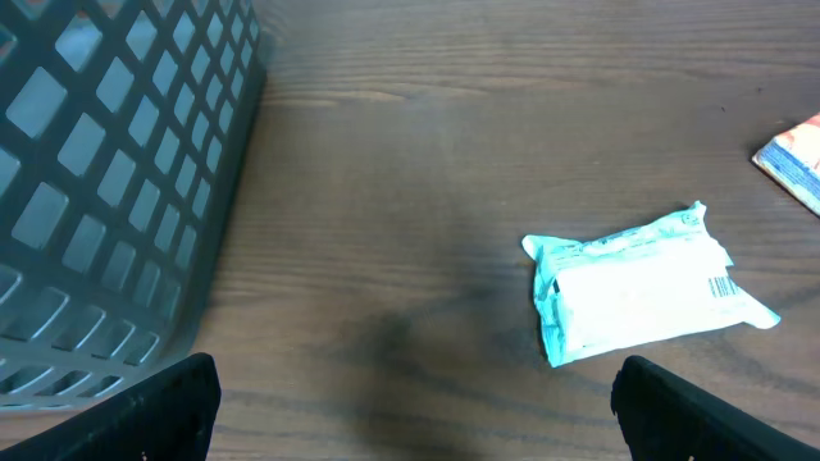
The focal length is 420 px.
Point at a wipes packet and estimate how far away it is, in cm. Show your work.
Pixel: (636, 287)
Opposite edges: (640, 227), (662, 338)
Span in the image = sqrt((662 - 640)^2 + (338 - 227)^2) = 113 px
True span ≈ 6.6 cm
Distance = focal length * true span / span in the image = 420 * 6.6 / 113 = 24.5 cm
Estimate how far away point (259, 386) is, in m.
0.257
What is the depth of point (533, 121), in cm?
33.8
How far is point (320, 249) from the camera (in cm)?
30.0
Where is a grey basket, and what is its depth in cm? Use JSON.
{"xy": [132, 76], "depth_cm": 19.9}
